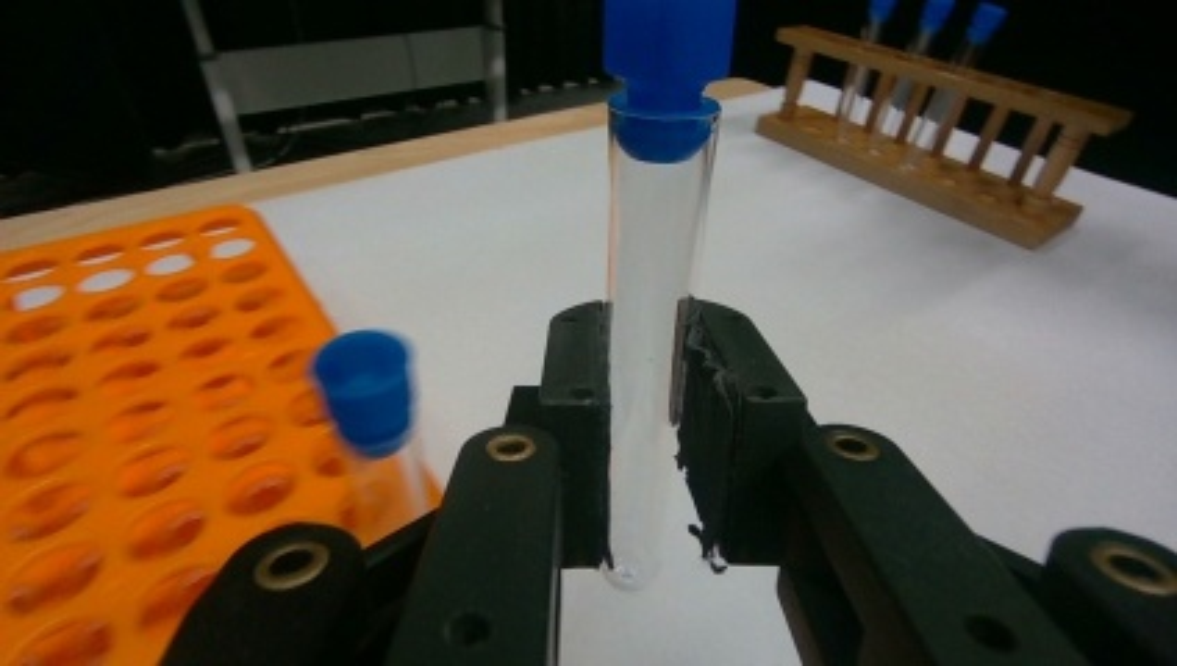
shallower of the blue-capped test tube at (681,56) and the blue cap at (362,362) = the blue-capped test tube
the wooden rack at (1014,209) range from camera = 41 cm
the blue cap at (362,362) major axis length = 2 cm
